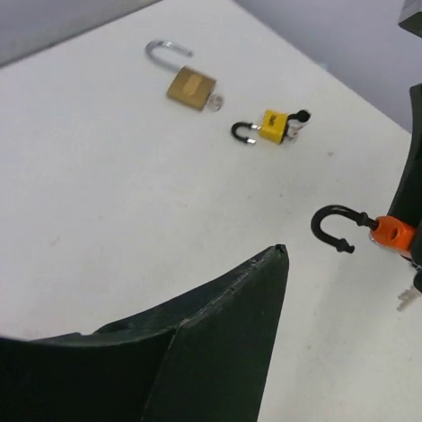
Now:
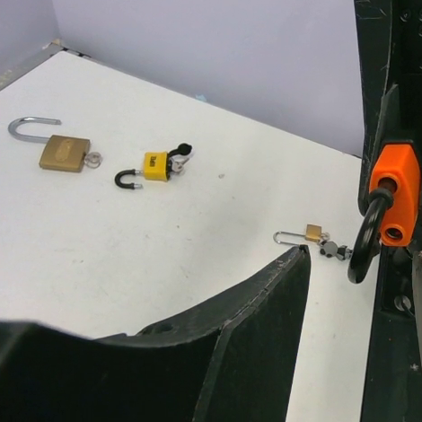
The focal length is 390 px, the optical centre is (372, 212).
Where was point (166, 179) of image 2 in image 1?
[279, 142]
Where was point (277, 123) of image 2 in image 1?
[389, 113]
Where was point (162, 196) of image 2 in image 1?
[271, 158]
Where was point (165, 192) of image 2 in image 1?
[275, 155]
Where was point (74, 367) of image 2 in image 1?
on the gripper
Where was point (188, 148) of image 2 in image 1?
[306, 116]
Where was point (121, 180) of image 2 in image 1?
[237, 131]
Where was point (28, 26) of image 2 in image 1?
out of view
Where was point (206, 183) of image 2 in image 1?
[315, 157]
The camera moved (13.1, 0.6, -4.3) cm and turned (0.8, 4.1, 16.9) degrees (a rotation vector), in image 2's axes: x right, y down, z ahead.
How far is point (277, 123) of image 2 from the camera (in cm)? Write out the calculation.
In image 1: (389, 113)
Lens distortion: small
With the camera's turn undone = (389, 113) rotated by (-0.8, -4.1, -16.9) degrees = (333, 122)
Disparity in x = 333 − 277 = 56 px
Pixels from centre = 333 − 372 = -39 px
Depth = (focal length × move right − pixels from centre × move ahead) ÷ disparity = (390 × 13.1 − (-39) × (-4.3)) ÷ 56 = (5109 − 167.7) ÷ 56 = 4941.3 ÷ 56 = 88.2 cm
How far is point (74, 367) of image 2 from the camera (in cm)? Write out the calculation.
In image 1: it moves with the camera, so can't triangulate
Depth ≈ 3.9 cm
